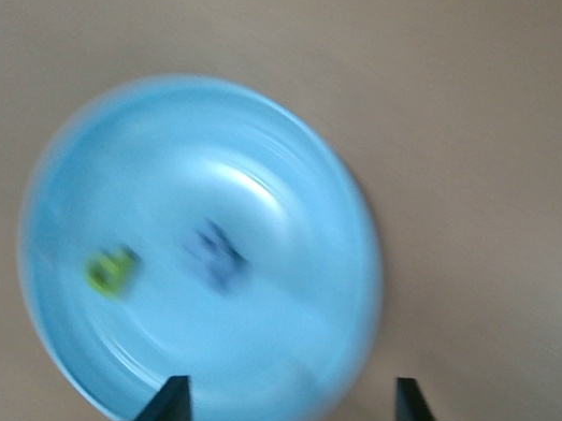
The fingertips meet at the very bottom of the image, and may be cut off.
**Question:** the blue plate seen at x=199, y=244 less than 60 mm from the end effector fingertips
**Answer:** no

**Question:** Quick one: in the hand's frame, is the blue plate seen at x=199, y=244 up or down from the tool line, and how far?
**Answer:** up: 58 mm

